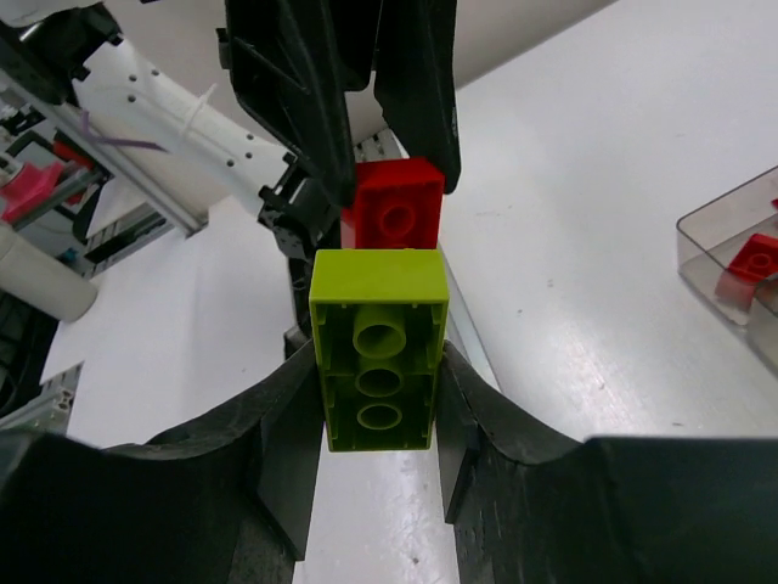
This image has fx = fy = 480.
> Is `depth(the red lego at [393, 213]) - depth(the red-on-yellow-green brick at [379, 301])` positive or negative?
Positive.
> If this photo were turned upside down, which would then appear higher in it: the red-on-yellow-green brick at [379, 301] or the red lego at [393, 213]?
The red-on-yellow-green brick.
